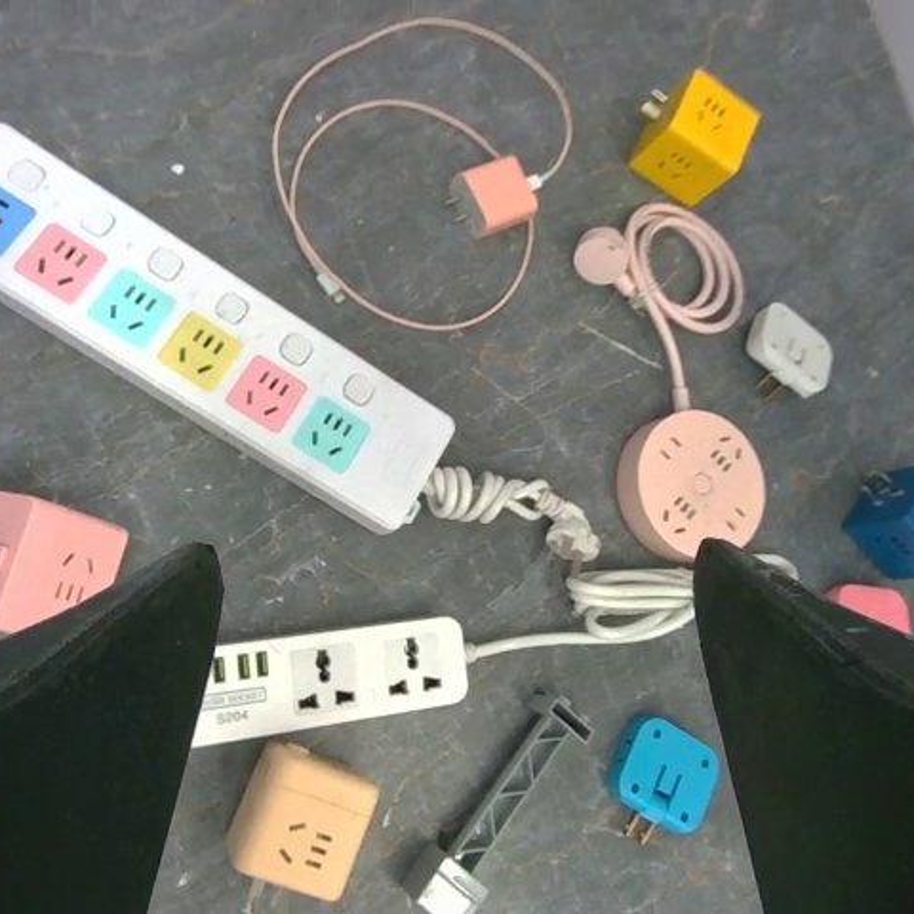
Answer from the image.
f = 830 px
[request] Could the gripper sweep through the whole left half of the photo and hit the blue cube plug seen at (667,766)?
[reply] No
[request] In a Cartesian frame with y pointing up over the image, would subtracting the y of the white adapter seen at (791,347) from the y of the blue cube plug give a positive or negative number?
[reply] Negative
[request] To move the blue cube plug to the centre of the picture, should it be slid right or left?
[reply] Left
